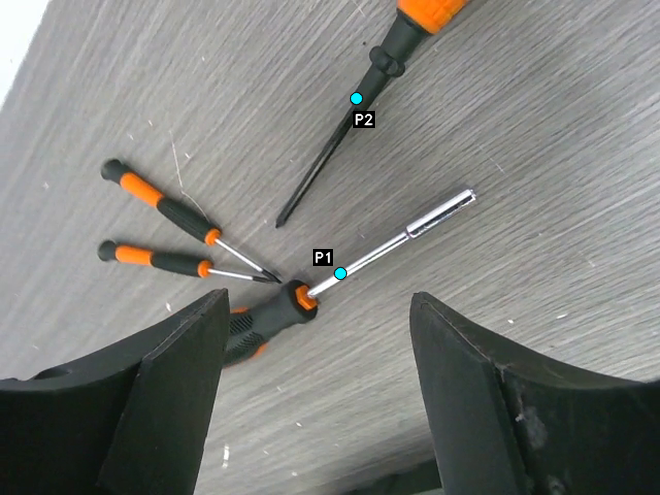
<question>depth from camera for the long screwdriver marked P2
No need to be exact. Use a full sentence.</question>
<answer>The range from the camera to the long screwdriver marked P2 is 0.18 meters.</answer>
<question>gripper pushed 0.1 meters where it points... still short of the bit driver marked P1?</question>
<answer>No</answer>
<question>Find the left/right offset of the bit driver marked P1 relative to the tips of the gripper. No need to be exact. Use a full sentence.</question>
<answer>Compared with the fingertips, the bit driver marked P1 sits off to the side by 0.01 meters to the right.</answer>
